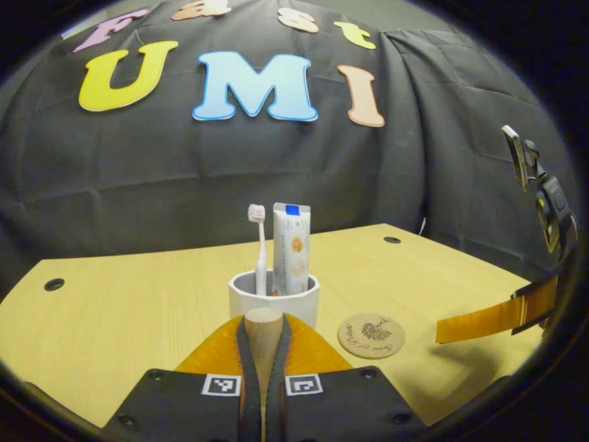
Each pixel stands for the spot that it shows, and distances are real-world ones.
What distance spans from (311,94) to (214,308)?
949 mm

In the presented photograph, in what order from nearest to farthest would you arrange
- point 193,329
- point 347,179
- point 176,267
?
1. point 193,329
2. point 176,267
3. point 347,179

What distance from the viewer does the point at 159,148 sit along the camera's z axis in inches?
22.71

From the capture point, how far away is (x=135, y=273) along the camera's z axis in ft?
1.098

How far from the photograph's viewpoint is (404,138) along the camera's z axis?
0.998 m

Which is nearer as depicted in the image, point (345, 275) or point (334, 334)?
point (334, 334)

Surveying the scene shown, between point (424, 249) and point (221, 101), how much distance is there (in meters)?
0.900

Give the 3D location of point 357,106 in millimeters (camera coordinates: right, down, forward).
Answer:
(335, -624, 873)

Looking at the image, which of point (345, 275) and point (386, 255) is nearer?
point (345, 275)

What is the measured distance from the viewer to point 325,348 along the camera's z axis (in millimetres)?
89

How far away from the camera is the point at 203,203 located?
0.685 meters

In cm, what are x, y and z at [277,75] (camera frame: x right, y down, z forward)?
(-3.7, -69.6, 70.1)

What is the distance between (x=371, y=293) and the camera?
35.4cm

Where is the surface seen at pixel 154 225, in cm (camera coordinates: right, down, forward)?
(-47.1, 1.7, 61.1)

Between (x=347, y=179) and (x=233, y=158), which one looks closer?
(x=233, y=158)

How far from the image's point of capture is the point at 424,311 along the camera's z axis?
290 millimetres

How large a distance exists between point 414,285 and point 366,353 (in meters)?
0.239

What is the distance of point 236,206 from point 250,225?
9.8cm

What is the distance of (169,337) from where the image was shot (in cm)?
19.9

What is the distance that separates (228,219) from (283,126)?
1.529 feet

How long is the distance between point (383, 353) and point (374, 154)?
992 mm

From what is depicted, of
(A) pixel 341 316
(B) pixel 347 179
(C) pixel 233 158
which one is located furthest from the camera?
(B) pixel 347 179

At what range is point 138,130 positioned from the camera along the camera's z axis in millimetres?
525
